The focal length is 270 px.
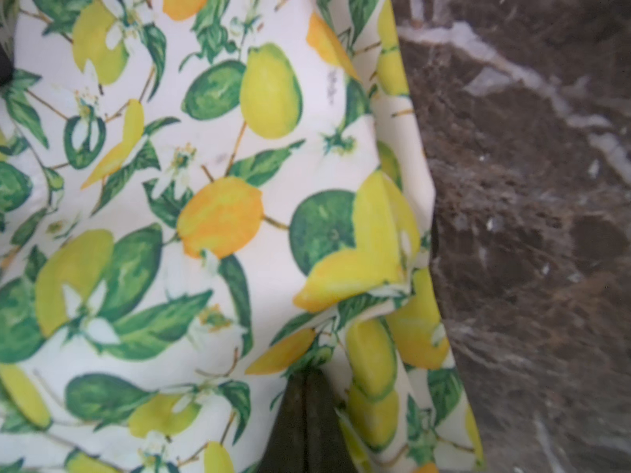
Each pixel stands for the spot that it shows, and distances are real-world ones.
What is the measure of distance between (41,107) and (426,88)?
0.471 feet

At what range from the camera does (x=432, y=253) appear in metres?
0.094

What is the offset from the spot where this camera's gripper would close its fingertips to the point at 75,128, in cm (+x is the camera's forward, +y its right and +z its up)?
(0.4, -8.9, 8.9)

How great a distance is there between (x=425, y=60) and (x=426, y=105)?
0.046 feet

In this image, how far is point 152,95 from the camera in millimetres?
93

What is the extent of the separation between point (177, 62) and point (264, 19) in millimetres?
36

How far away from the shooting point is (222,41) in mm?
83

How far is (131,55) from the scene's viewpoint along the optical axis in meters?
0.095

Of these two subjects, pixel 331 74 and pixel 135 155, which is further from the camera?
pixel 135 155

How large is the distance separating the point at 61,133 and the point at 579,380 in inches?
7.97

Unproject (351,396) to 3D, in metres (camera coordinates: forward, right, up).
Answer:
(0.081, 0.011, -0.045)

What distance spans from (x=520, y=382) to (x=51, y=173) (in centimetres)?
18.5

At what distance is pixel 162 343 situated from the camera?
0.060m

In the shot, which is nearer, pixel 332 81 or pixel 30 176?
pixel 332 81

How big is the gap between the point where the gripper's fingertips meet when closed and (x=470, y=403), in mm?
58

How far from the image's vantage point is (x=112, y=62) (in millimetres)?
96

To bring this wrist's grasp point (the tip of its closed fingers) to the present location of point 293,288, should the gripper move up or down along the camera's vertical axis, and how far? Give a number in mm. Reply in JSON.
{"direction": "up", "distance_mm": 39}

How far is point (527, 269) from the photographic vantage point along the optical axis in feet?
0.297

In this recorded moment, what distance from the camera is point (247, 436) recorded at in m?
0.086

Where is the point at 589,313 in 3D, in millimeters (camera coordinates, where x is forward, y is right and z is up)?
(89, 89, -23)

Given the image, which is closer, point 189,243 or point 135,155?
point 189,243

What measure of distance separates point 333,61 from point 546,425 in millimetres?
128

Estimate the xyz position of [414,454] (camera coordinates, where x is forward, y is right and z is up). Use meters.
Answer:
(0.083, 0.030, -0.063)

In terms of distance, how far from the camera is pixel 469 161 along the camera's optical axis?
0.298 feet

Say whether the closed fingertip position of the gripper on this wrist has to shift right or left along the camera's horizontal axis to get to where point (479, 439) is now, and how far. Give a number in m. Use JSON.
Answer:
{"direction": "right", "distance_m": 0.060}
